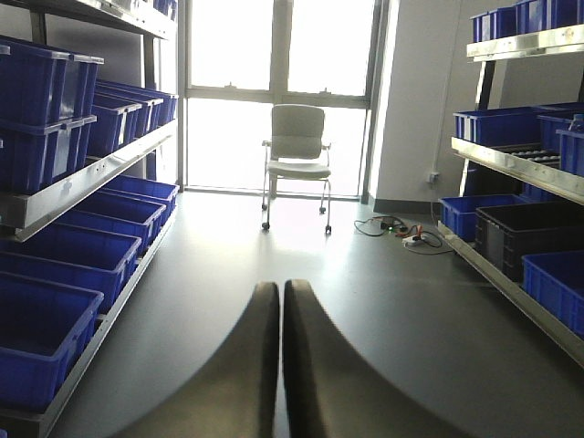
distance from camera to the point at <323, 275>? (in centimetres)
Maybe 250.7 centimetres.
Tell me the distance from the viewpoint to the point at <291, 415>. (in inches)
About 4.1 inches from the camera.
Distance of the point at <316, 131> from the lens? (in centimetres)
It's 347.4 centimetres away.
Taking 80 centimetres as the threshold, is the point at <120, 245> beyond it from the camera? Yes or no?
Yes.
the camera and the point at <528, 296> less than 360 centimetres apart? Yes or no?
Yes.
